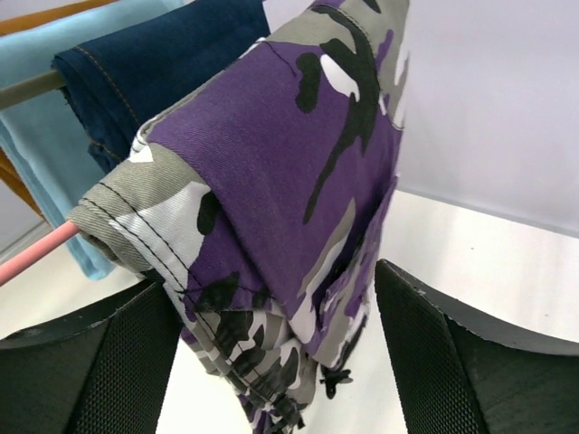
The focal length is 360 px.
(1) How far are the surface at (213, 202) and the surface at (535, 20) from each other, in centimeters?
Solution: 51.3 cm
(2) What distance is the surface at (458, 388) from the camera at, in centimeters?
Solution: 7.9 cm
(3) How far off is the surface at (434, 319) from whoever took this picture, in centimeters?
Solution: 9.1 cm
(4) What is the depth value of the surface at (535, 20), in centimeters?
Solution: 43.1 cm
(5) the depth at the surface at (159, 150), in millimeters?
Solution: 110 mm
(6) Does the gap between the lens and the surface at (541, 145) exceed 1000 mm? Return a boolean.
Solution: false
